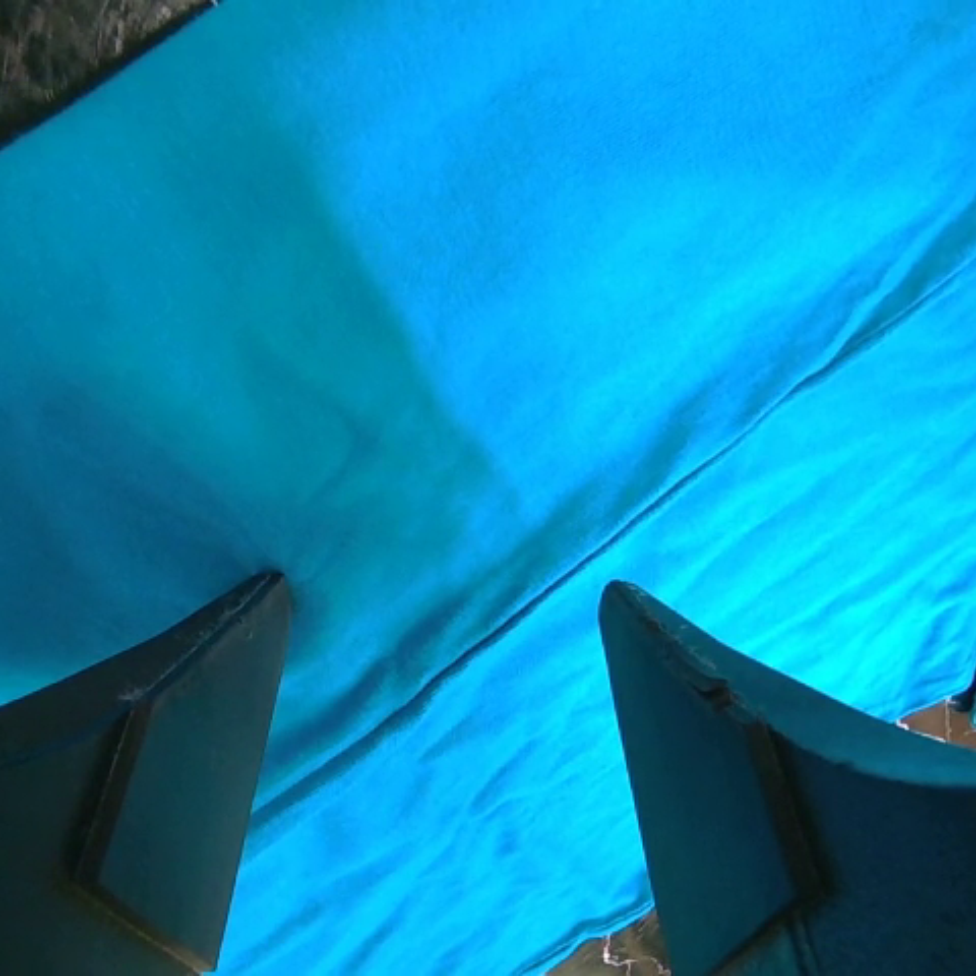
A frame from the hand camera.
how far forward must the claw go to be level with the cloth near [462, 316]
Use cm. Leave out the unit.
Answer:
3.1
